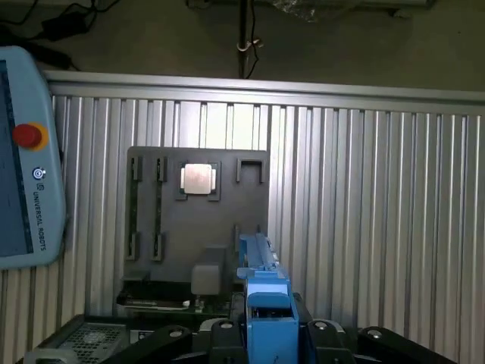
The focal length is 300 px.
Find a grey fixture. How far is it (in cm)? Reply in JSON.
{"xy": [226, 235], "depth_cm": 42.8}
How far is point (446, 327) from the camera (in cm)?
44.3
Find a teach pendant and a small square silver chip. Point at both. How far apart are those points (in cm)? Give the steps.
Teach pendant: at (26, 158), depth ≈ 39.2 cm
Small square silver chip: at (196, 180), depth ≈ 41.6 cm
Gap across the image ≈ 22.5 cm
Depth gap = 41.6 − 39.2 = 2.4 cm
Distance = √(gap across the image² + depth gap²) = √(22.5² + 2.4²) = 22.6 cm
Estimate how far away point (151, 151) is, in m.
0.43
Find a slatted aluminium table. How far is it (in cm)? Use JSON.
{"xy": [379, 212], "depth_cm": 44.4}
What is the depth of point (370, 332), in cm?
9.5
